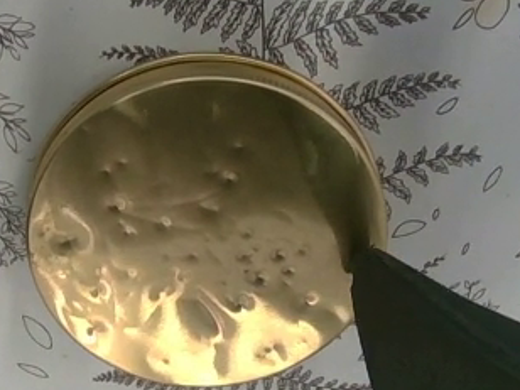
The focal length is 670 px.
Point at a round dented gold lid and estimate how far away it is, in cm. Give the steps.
Location: (210, 200)
Edges: (29, 219), (384, 219)
Size in the image = 384 - 29 = 355 px
Physical size ≈ 7.7 cm
Depth = focal length · physical size / size in the image = 670 · 7.7 / 355 = 14.5 cm
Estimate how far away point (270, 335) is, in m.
0.156
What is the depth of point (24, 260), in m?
0.167
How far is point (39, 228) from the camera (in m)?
0.145
